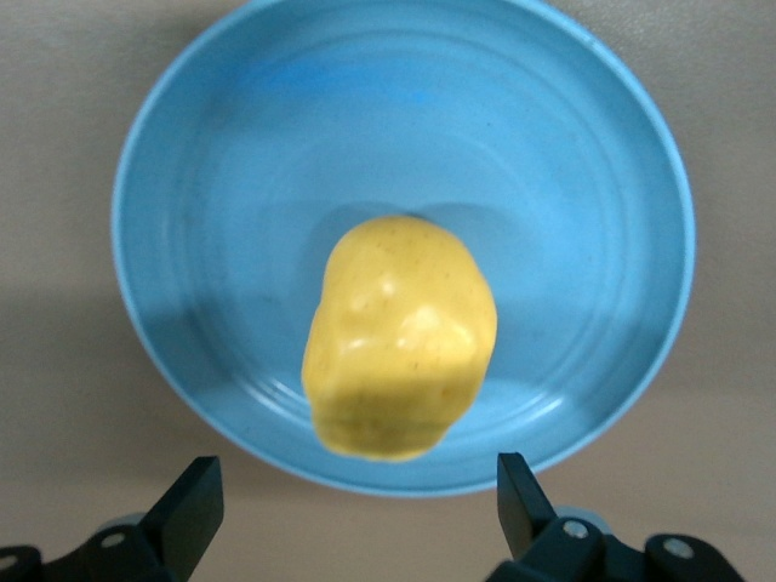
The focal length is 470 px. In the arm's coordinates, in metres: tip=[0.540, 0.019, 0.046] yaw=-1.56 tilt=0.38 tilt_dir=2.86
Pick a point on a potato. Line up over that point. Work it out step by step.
Potato: at (400, 352)
Going straight down, the gripper lands at: (362, 454)
Gap right in the picture ~ 0.013 m
Gap up in the picture ~ 0.045 m
Picture right, in the arm's axes = (cos(yaw), sin(yaw)) = (cos(-1.56), sin(-1.56)) = (0.011, -1.000)
Picture up, in the arm's axes = (-sin(yaw), cos(yaw)) = (1.000, 0.011)
Move = gap right * picture right + gap up * picture up = 0.013 * (0.011, -1.000) + 0.045 * (1.000, 0.011) = (0.045, -0.013) m
New position = tip + move = (0.540, 0.019) + (0.045, -0.013) = (0.585, 0.006) m
Distance to move = sqrt(0.045**2 + (-0.013)**2) = 0.047 m
Already lined up (within 0.02 m)? 0.047 >= 0.02, so no
